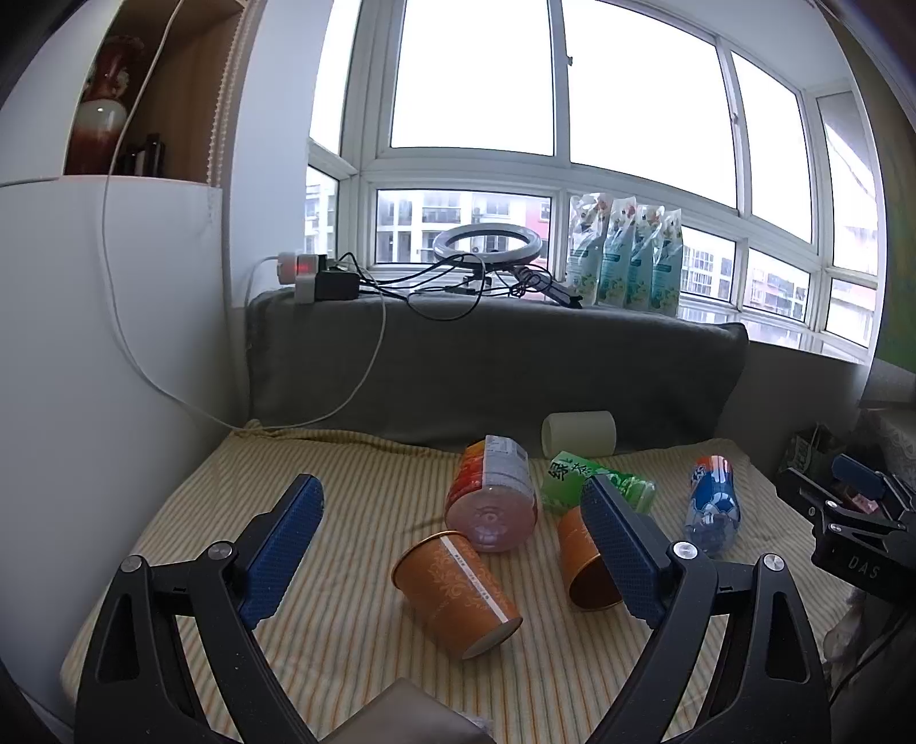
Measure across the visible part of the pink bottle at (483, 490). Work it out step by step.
Real size ≈ 8.0 cm
Endpoints: (453, 479), (538, 512)
Size in the image = sqrt((538 - 453)^2 + (512 - 479)^2) = 91 px
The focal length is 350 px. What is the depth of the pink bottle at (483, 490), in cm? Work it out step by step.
Distance = focal length * real size / size in the image = 350 * 8.0 / 91 = 30.8 cm
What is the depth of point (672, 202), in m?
1.047
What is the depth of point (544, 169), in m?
1.041
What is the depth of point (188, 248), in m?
0.364
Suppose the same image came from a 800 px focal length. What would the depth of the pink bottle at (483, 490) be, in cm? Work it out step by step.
Distance = focal length * real size / size in the image = 800 * 8.0 / 91 = 70.3 cm
